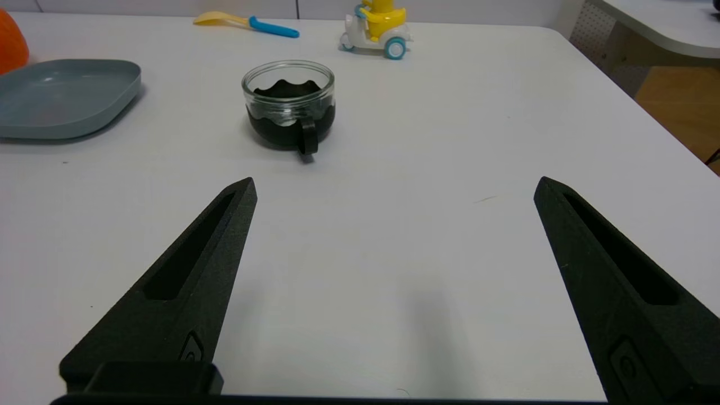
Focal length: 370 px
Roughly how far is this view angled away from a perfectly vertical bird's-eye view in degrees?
roughly 47 degrees

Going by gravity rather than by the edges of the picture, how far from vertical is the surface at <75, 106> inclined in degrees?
roughly 90 degrees

